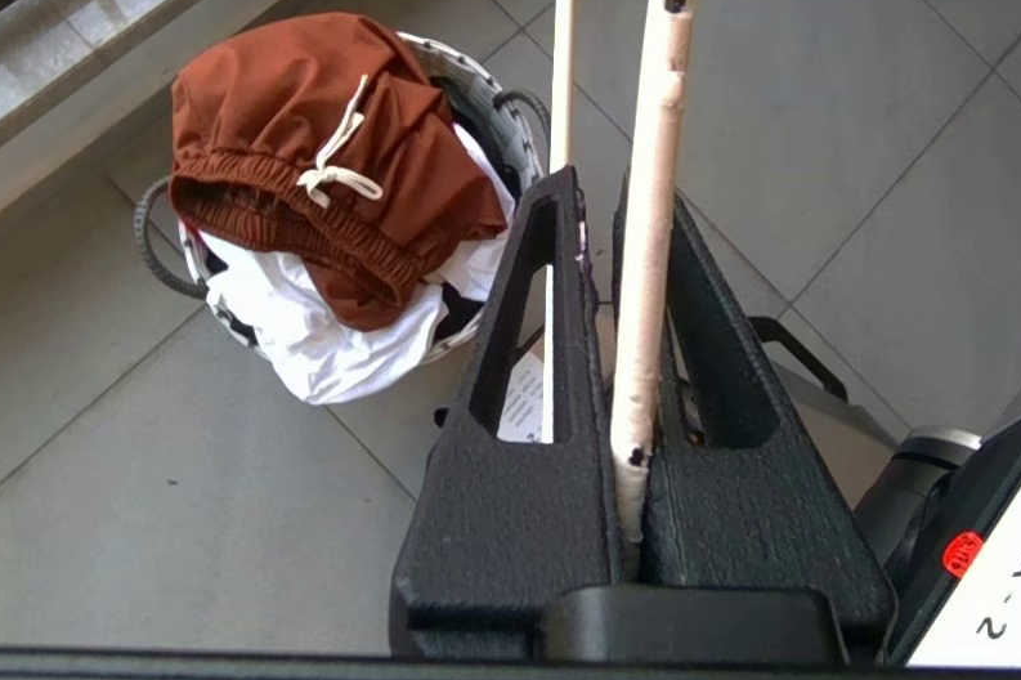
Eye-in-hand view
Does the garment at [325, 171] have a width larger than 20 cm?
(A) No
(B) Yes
(B) Yes

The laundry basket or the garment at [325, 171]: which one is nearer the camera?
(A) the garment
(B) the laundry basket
(A) the garment

